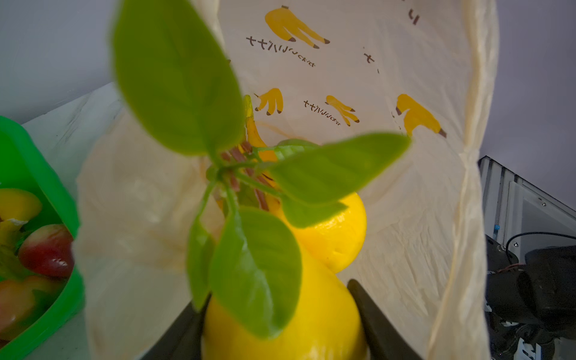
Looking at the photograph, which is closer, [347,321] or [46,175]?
[347,321]

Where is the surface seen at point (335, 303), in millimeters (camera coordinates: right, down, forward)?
(17, 38, 65)

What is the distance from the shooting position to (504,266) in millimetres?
350

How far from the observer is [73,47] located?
1.134 feet

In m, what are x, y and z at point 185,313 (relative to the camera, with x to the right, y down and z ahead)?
(-0.034, 0.044, 0.070)

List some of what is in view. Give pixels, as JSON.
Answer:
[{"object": "yellow leafy fruit", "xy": [314, 314]}]

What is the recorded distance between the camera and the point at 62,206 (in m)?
0.203

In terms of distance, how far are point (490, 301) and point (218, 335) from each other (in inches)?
17.16

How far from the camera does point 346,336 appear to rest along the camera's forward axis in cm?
6.3

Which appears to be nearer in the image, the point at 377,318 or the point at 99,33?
the point at 377,318

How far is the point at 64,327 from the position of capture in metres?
0.232

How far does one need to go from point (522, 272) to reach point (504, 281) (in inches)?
0.94

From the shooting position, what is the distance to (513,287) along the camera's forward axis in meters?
0.283

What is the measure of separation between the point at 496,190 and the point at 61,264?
2.446 ft

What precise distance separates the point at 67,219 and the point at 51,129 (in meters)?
0.248

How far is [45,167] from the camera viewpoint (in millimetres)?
216

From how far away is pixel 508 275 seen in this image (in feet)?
0.970

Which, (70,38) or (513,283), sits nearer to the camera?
(513,283)
